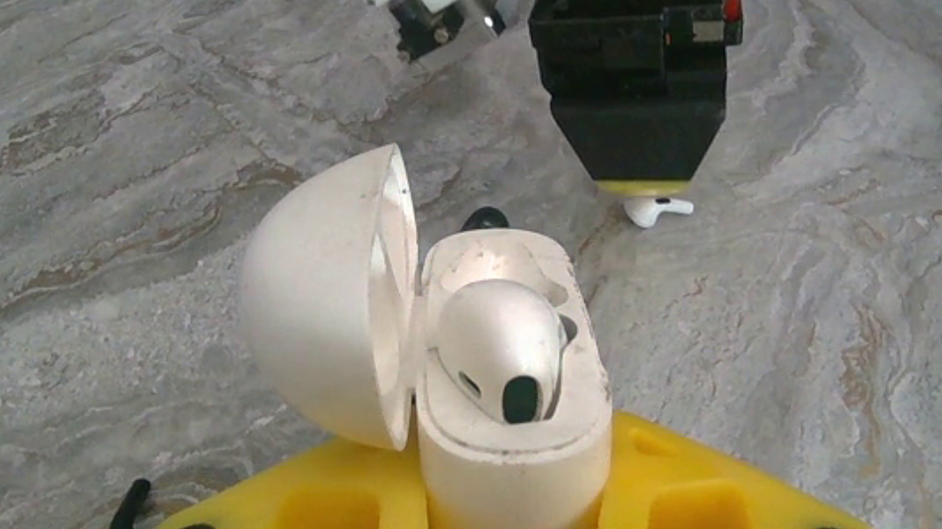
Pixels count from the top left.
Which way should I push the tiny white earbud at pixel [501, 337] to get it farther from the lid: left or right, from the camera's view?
Right

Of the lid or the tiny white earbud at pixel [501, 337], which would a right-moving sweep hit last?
The tiny white earbud

